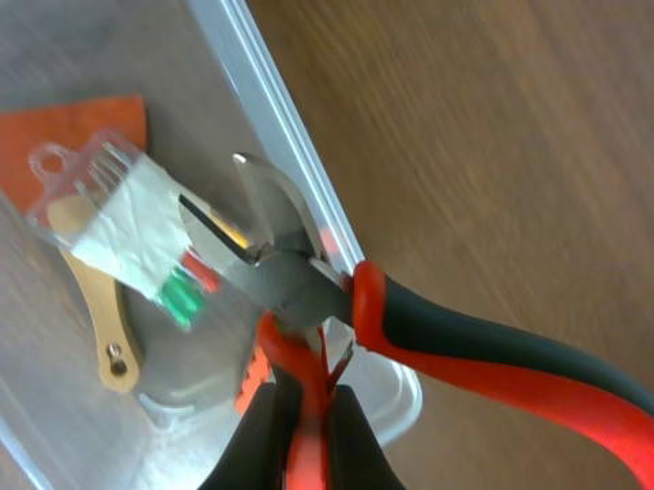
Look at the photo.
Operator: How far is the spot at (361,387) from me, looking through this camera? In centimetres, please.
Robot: 33.3
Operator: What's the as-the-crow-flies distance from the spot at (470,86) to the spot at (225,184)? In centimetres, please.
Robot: 18.4
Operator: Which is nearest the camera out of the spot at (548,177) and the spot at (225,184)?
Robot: spot at (225,184)
